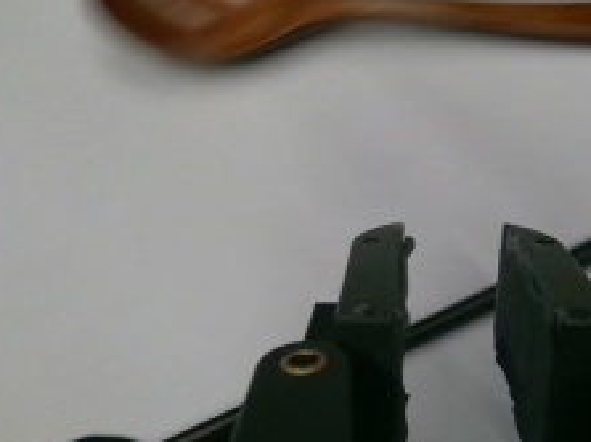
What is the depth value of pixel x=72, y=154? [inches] 7.3 in
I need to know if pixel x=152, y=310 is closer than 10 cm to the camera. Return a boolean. False
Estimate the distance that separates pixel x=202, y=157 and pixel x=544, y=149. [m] 0.096 m
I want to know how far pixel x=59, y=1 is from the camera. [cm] 21.8 cm
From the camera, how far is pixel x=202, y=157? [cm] 17.2 cm
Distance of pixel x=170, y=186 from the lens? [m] 0.171 m
